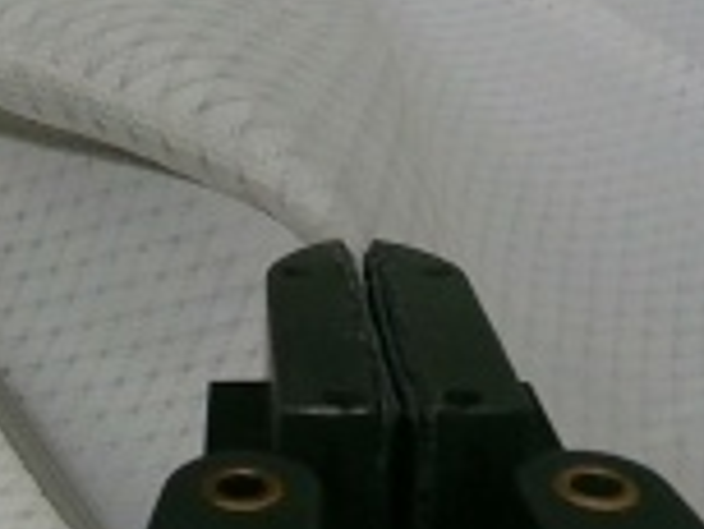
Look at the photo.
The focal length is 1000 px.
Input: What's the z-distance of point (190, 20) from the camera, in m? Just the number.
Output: 0.181
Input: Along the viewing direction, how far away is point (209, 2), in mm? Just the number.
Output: 189
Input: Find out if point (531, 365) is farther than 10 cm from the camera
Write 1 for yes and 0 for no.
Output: 1
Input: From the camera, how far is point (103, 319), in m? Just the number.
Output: 0.205
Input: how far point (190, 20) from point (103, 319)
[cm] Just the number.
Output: 6.5
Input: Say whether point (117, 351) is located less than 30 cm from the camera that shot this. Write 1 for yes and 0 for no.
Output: 1
